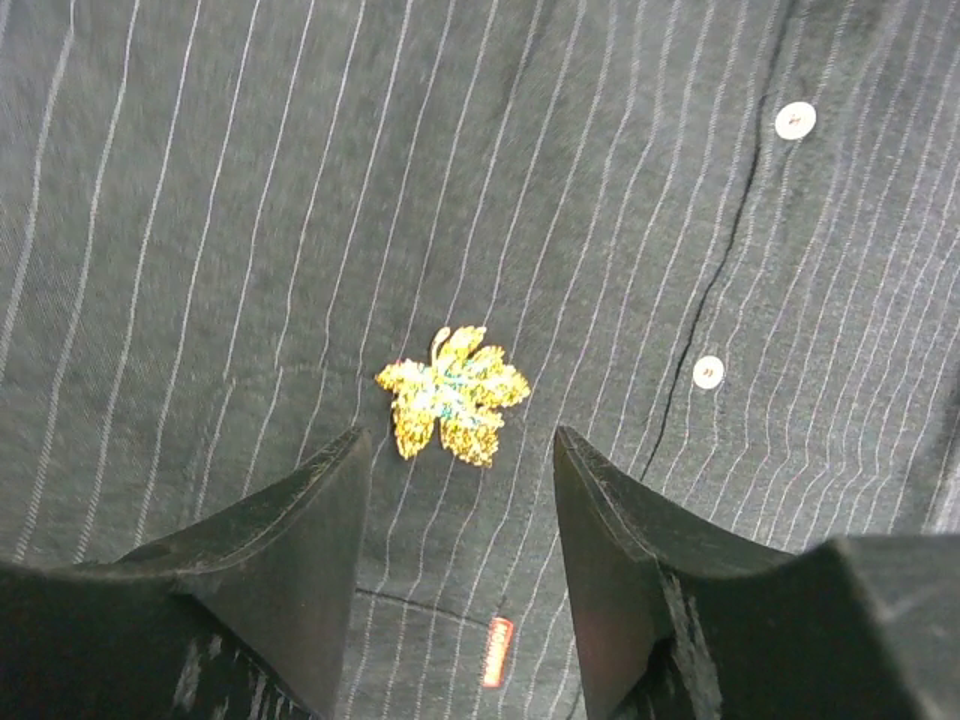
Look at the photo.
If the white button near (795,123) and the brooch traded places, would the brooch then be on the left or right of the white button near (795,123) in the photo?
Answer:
right
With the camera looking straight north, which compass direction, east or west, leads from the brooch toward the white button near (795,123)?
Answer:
east
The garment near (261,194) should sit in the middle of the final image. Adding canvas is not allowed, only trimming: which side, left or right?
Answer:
right
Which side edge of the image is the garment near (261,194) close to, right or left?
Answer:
left
